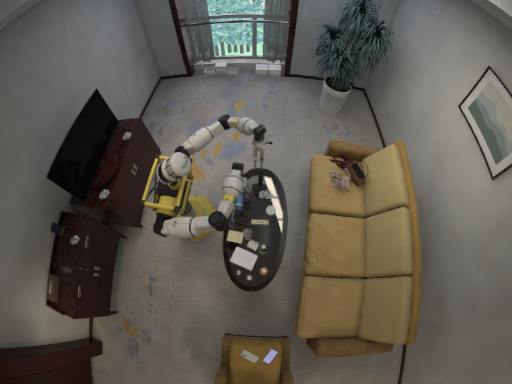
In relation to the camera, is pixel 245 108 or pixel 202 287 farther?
pixel 245 108

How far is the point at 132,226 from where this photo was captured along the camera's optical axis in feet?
7.653

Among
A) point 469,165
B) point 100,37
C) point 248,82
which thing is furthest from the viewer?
point 248,82

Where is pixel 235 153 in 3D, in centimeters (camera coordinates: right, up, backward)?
(-28.3, 53.2, -291.0)

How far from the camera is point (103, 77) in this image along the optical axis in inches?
81.06

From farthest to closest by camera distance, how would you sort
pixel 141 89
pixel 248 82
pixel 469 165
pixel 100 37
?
pixel 248 82, pixel 141 89, pixel 100 37, pixel 469 165

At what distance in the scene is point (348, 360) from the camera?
1794mm

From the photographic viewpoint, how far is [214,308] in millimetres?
2099

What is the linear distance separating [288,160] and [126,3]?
3.576 metres

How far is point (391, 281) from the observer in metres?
1.485

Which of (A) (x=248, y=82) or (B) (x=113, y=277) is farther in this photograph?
(A) (x=248, y=82)

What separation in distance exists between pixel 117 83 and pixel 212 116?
1.616m

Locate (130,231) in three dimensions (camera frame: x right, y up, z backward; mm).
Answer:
(-1648, -519, -2442)

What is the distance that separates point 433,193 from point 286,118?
2351 millimetres

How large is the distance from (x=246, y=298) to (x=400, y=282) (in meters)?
1.575

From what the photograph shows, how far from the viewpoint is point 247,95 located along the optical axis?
340.9cm

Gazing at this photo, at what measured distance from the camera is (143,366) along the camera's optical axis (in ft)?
5.668

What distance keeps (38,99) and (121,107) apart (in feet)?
5.039

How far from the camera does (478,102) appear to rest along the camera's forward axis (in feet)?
3.447

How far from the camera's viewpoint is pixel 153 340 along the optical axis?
1.893 metres

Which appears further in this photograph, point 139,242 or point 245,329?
point 139,242

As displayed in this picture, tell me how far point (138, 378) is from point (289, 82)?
5.197m

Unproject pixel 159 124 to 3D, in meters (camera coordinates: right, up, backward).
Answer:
(-1.596, 1.116, -3.169)
